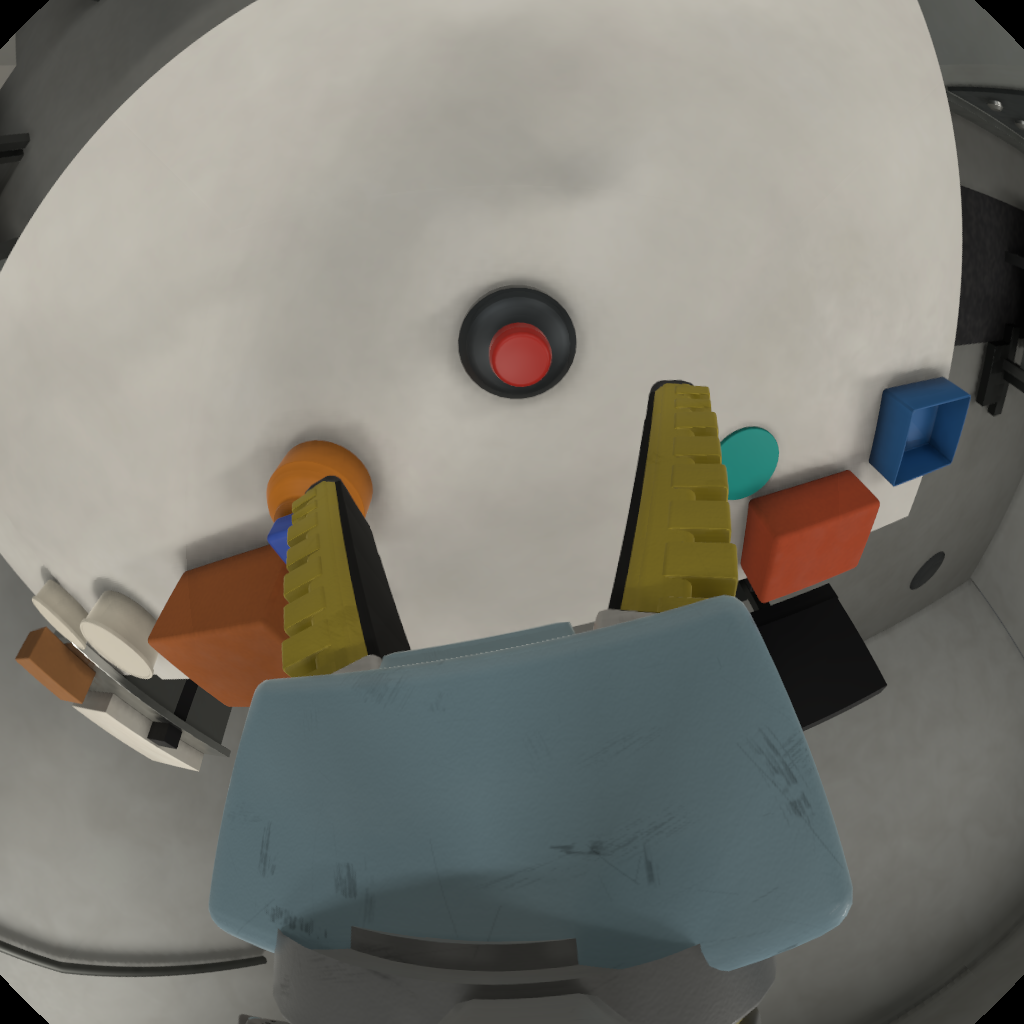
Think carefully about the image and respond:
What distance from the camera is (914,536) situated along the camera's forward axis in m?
1.883

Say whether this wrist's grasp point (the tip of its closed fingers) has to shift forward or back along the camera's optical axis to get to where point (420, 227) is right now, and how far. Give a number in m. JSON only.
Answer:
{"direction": "forward", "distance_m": 0.135}

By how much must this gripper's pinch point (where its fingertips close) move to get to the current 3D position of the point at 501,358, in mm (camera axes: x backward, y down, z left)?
(-153, -96, 3)

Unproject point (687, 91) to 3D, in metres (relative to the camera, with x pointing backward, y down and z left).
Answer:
(-0.194, -0.347, -0.145)

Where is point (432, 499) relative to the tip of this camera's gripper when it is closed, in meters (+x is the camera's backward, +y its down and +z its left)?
(-0.305, 0.003, 0.081)

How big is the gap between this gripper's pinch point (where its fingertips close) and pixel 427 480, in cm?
30.1

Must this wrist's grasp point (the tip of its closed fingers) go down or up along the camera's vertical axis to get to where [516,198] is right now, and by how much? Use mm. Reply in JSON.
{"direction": "up", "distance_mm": 230}

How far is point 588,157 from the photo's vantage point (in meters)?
0.241

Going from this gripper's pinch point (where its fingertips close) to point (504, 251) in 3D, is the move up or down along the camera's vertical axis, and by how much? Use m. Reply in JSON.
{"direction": "up", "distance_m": 0.194}

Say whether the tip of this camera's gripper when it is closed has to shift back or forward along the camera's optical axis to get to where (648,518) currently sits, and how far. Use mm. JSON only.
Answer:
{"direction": "back", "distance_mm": 60}

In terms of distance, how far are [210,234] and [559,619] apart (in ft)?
2.075

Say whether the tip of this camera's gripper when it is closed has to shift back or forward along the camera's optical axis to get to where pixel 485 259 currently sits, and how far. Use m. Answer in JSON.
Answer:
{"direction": "forward", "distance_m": 0.156}

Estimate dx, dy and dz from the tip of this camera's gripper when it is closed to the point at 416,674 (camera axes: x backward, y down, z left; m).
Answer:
(0.087, 0.039, 0.008)

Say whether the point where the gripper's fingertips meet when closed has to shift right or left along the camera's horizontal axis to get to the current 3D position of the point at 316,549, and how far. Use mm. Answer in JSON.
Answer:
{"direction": "left", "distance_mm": 47}

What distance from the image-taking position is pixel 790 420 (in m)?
0.399

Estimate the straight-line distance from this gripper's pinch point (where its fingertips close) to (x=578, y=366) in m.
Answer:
0.257

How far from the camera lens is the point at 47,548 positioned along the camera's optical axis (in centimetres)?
45.5

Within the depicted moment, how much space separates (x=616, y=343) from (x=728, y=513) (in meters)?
0.318

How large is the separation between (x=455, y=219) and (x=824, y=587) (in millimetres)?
1685

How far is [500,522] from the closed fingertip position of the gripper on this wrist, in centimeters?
33.1
